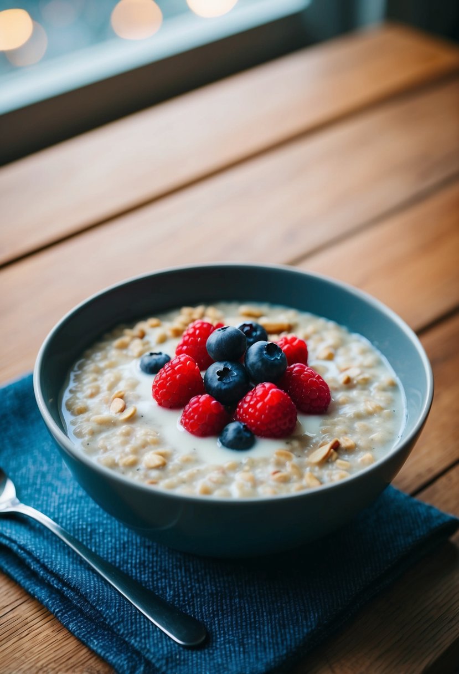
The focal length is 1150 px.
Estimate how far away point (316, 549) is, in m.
0.441
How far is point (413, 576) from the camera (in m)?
0.434
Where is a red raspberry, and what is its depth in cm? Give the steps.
Position in the image: (267, 411)
Edge pixels: (242, 398), (295, 426)
Span in the image = √((295 - 242)² + (426 - 398)²) = 60 px
Physical span ≈ 2.2 cm
Distance from the camera = focal length · physical span / span in the image = 1150 · 2.2 / 60 = 42.2 cm
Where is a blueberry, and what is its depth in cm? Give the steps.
Position in the image: (227, 381)
Edge pixels: (205, 373), (247, 390)
Span in the image = √((247 - 205)² + (390 - 373)²) = 45 px
Physical span ≈ 1.7 cm
Distance from the camera = focal length · physical span / span in the image = 1150 · 1.7 / 45 = 43.4 cm
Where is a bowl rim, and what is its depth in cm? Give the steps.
Position in the image: (213, 498)
Edge pixels: (36, 398), (431, 379)
Span in the image = √((431 - 36)² + (398 - 379)²) = 395 px
Physical span ≈ 14.5 cm
Distance from the camera = focal length · physical span / span in the image = 1150 · 14.5 / 395 = 42.2 cm
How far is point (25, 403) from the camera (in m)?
0.503
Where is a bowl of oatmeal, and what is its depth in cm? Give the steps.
Position in the image: (282, 442)
Edge pixels: (37, 401), (427, 409)
Span in the image = √((427 - 37)² + (409 - 401)²) = 390 px
Physical span ≈ 15.2 cm
Distance from the camera = focal length · physical span / span in the image = 1150 · 15.2 / 390 = 44.8 cm
